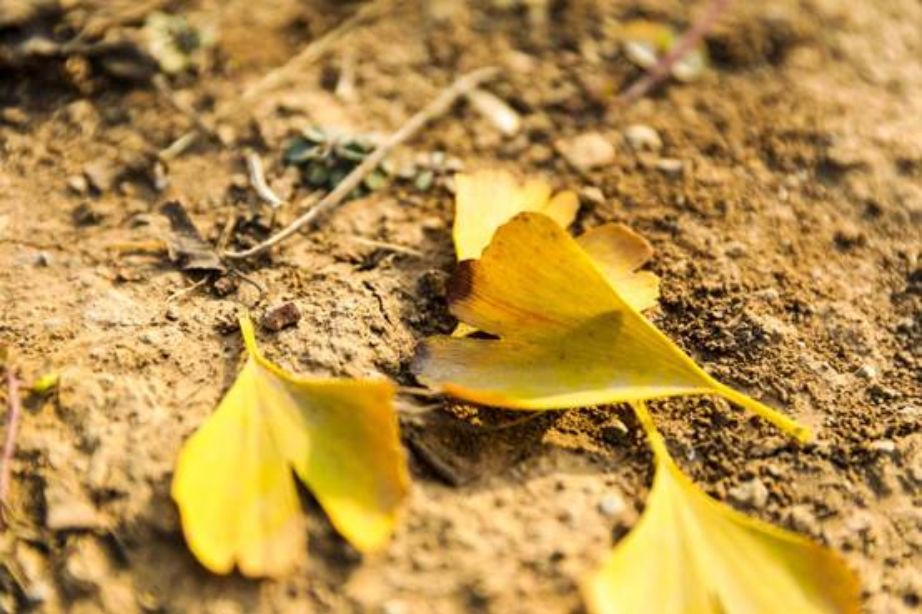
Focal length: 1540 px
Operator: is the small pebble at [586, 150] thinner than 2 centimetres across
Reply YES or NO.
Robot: YES
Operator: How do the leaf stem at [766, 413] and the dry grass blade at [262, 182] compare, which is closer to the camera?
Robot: the leaf stem
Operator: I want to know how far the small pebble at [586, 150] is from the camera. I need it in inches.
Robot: 14.7 inches
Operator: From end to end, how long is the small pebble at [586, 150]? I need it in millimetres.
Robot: 14 millimetres
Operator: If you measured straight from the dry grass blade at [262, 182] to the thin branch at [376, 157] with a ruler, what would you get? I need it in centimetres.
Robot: 2.8 centimetres
